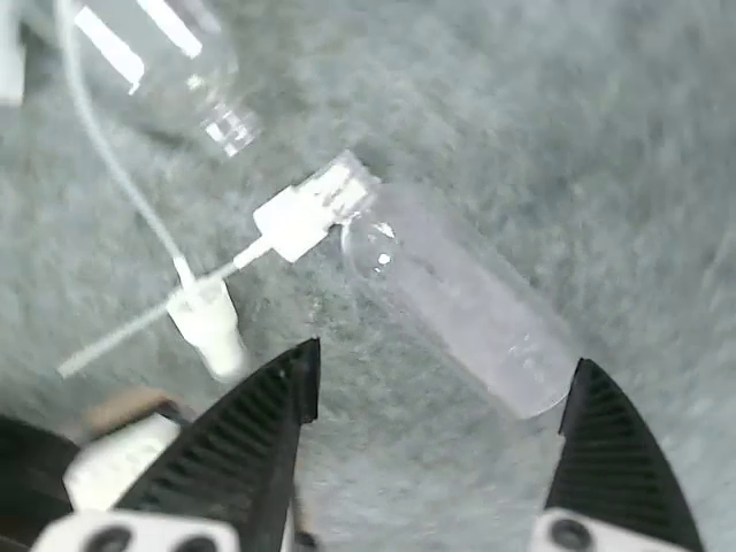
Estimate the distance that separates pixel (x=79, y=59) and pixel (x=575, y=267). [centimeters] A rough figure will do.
20 cm
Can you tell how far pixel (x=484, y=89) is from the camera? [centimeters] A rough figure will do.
18 cm
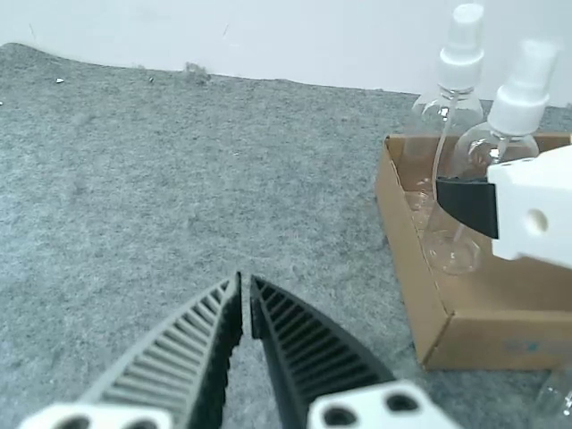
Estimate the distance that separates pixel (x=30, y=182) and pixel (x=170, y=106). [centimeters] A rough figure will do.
17 cm
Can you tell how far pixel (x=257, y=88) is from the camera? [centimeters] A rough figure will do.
50 cm
